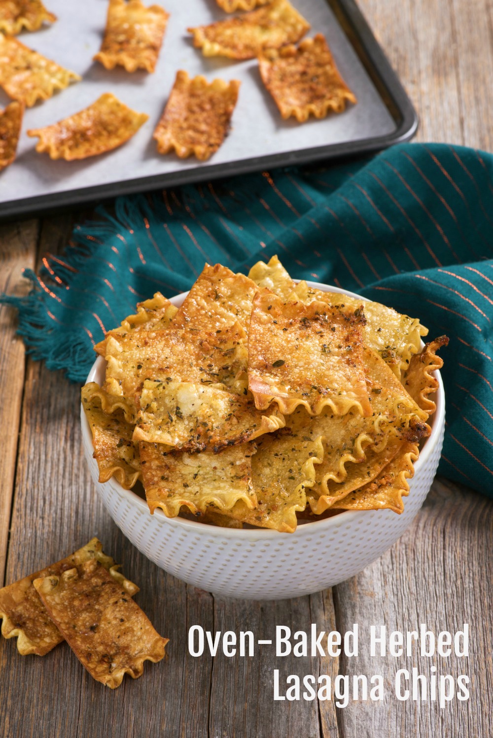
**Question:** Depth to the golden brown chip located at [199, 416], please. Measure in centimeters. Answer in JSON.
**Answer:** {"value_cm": 48}

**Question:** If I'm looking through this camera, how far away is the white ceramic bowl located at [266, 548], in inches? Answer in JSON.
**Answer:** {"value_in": 19}

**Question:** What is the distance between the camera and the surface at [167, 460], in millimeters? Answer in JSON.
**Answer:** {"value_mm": 480}

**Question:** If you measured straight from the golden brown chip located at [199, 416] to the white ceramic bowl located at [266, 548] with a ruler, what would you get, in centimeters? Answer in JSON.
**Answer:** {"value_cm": 6}

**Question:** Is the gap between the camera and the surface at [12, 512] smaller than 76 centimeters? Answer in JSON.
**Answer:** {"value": true}

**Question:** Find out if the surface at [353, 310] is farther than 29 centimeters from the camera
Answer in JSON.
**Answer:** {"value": true}

